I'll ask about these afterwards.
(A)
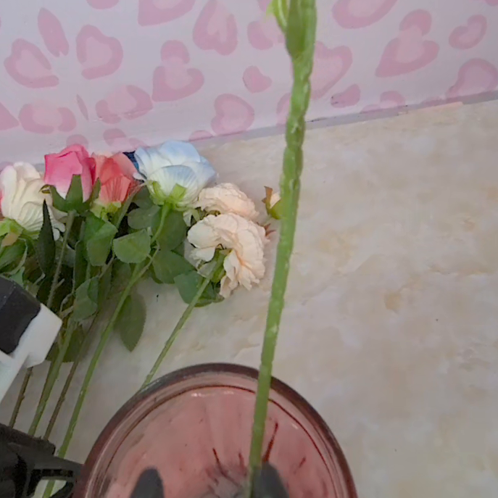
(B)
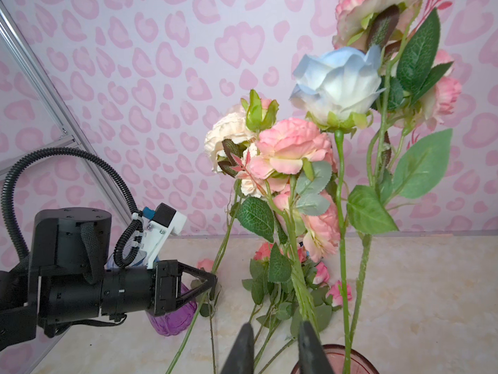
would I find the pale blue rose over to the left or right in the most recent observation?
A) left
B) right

B)

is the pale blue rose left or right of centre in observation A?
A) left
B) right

A)

